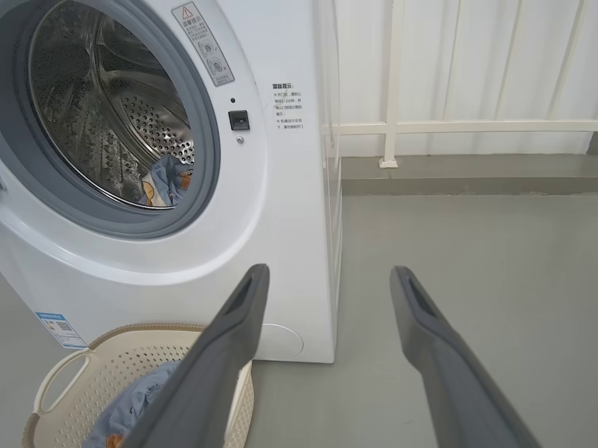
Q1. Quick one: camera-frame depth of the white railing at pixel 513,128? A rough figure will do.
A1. Roughly 107 centimetres

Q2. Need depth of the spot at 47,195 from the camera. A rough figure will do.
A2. Roughly 46 centimetres

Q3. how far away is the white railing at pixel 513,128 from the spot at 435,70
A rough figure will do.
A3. Roughly 36 centimetres

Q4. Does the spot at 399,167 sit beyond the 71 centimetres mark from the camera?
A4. Yes

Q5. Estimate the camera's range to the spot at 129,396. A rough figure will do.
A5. Roughly 53 centimetres

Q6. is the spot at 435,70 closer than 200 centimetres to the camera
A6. Yes

